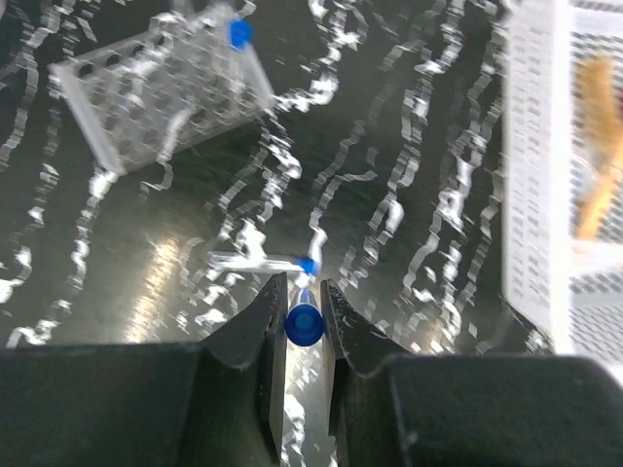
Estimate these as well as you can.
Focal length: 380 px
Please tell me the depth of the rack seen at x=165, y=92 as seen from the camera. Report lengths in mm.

299 mm.

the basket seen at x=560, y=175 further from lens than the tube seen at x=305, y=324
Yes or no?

Yes.

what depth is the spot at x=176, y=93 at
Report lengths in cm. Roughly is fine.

30 cm.

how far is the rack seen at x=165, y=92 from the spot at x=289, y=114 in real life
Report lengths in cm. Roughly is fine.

10 cm.

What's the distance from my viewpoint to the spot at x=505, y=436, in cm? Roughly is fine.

3 cm.

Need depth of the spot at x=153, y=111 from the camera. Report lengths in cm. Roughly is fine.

30 cm.

